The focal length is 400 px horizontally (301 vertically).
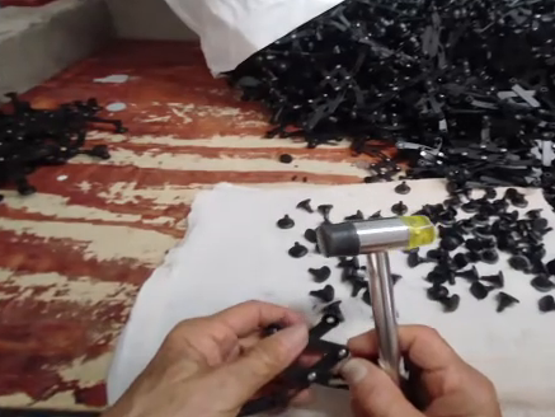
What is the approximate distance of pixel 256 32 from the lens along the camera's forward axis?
1.461ft

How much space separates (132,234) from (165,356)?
0.730 feet

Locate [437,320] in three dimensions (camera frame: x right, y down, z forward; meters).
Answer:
(0.118, 0.106, 0.294)

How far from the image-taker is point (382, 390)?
8.39 inches

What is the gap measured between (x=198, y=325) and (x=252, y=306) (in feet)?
0.11

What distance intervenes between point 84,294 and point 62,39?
2.115ft

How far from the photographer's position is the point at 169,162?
1.633 feet

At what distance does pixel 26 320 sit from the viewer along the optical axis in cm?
35.9

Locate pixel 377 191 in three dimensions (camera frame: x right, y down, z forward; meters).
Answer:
(0.104, -0.025, 0.397)

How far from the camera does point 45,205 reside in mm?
459

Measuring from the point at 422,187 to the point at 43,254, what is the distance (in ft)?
1.20

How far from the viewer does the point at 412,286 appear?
31.3 centimetres

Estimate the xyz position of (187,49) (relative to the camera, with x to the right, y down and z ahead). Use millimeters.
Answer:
(-182, -434, 788)

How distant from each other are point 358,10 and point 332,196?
318 mm

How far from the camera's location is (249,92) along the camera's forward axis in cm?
61.6

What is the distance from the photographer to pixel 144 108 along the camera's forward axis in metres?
0.60

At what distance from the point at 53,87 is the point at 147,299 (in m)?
0.56

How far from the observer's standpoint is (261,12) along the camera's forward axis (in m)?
0.43
